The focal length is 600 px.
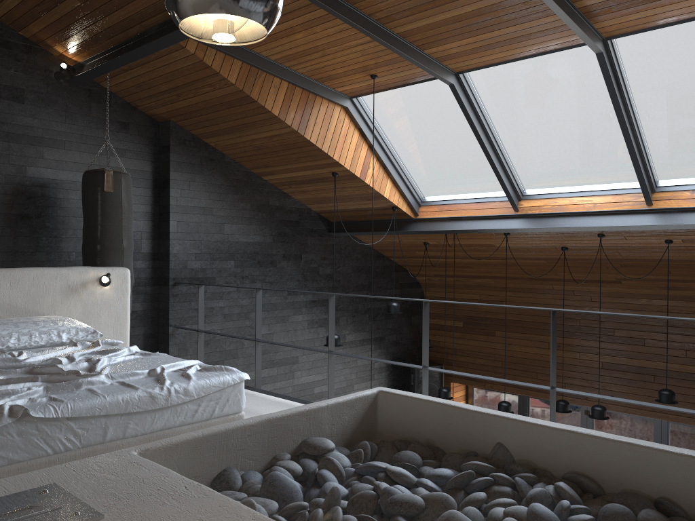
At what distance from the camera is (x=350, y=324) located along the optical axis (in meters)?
8.47

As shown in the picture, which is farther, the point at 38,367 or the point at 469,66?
the point at 469,66

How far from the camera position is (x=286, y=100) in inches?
225

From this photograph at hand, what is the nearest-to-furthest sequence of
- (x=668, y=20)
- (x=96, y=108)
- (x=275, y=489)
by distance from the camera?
(x=275, y=489)
(x=668, y=20)
(x=96, y=108)

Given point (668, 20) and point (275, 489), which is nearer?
point (275, 489)

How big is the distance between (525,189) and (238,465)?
16.2 feet

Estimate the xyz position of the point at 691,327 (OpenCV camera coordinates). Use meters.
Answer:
(4.10, 0.81, 7.17)

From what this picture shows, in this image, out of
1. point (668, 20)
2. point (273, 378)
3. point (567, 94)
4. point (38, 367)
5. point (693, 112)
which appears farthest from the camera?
point (273, 378)

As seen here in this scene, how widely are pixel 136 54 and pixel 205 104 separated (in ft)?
3.26

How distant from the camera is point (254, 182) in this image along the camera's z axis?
718 centimetres

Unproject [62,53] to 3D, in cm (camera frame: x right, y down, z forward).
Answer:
(-264, -191, 557)

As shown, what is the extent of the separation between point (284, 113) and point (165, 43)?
54.4 inches

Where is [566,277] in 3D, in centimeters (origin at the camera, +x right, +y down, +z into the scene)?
(283, 24, 779)

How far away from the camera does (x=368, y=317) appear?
8.74 m

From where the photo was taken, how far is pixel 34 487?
64.7 inches

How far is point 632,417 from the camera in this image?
26.5 ft

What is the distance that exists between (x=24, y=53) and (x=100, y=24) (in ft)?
3.46

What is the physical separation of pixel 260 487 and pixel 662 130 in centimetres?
457

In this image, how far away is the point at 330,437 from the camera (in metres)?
2.62

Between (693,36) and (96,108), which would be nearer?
(693,36)

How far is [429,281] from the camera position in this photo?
9485 mm

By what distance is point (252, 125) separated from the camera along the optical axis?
5958 mm

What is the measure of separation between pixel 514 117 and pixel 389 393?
3722 millimetres
